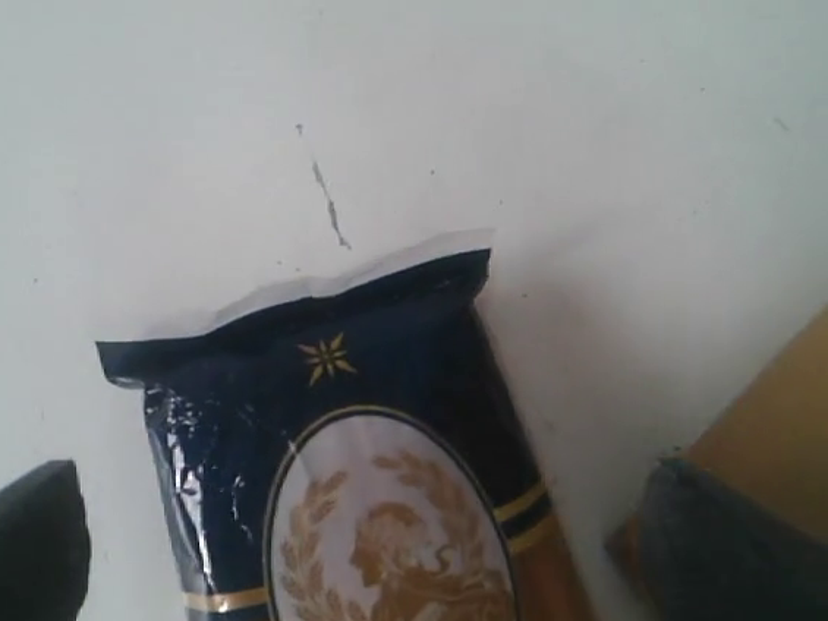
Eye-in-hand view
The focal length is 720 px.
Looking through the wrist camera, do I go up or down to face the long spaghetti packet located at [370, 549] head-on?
Down
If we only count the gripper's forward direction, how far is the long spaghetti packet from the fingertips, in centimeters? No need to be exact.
3 centimetres
